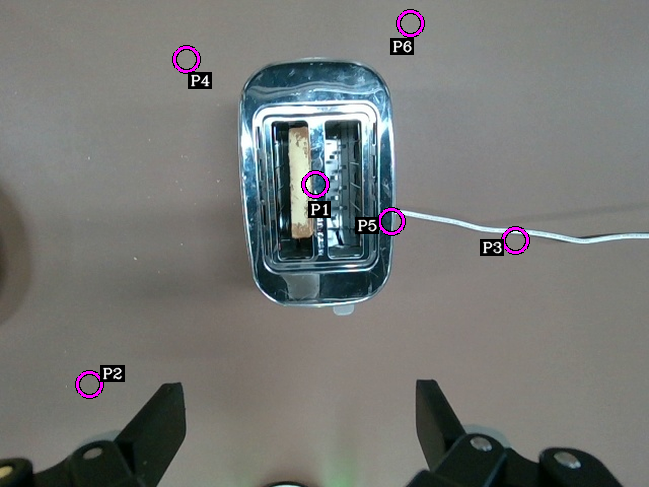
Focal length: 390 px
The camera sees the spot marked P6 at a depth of 0.526 m.
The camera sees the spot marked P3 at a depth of 0.603 m.
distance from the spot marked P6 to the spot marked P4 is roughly 0.306 m
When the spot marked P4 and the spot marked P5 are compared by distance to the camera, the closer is the spot marked P5.
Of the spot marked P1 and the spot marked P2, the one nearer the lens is the spot marked P1.
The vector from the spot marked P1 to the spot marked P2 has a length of 0.518 m.
